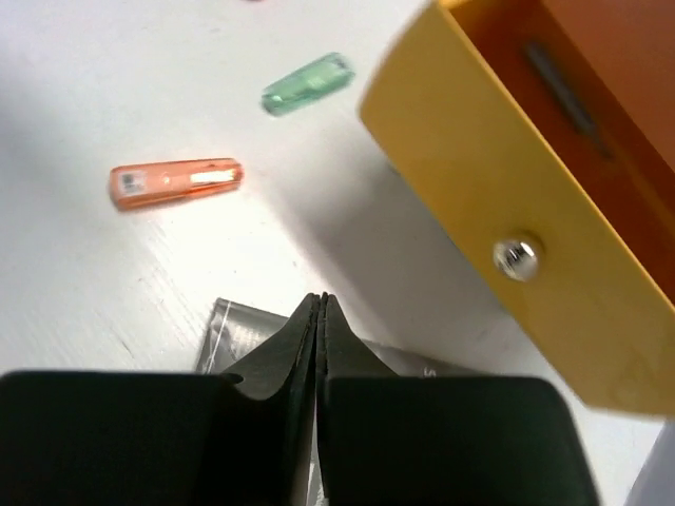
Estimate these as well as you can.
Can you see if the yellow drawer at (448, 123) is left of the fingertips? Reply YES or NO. NO.
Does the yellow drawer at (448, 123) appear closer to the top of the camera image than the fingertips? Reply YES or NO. YES.
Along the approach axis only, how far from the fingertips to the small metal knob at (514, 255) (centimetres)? 3.9 centimetres.
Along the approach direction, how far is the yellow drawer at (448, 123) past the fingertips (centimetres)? 8.5 centimetres.
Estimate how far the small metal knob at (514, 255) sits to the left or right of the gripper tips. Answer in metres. 0.087 metres right.
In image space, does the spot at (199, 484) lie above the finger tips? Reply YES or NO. NO.
